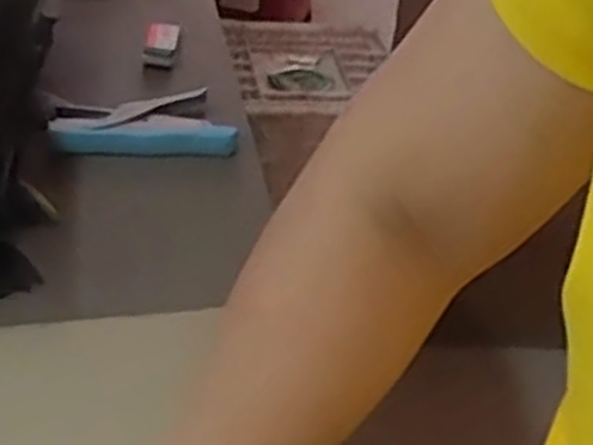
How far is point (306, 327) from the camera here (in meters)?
0.36

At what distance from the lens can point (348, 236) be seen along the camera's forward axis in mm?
358

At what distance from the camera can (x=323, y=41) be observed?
4.778 ft

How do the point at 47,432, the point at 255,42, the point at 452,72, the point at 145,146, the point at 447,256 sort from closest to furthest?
the point at 452,72
the point at 447,256
the point at 47,432
the point at 145,146
the point at 255,42

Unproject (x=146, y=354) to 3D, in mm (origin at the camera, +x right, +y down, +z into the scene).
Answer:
(-96, 84, 579)

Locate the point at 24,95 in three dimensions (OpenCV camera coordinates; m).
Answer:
(-0.209, -0.098, 0.692)

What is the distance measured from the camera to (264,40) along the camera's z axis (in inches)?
56.08

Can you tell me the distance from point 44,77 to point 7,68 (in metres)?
0.13

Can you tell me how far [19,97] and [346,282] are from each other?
418mm

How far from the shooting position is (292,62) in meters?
1.41

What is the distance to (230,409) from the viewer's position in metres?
0.36

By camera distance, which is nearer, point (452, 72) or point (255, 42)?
point (452, 72)

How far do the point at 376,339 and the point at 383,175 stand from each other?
0.07 meters

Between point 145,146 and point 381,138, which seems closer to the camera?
point 381,138

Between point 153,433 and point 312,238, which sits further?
point 153,433

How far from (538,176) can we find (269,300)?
0.380 feet

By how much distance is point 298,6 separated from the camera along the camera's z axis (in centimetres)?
211.2

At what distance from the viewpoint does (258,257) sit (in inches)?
15.16

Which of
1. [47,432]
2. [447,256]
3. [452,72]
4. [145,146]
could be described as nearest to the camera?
[452,72]

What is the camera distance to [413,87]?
33.9 centimetres

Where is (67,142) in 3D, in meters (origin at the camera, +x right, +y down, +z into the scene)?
(-0.183, -0.064, 0.722)

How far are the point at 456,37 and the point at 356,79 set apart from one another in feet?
3.47
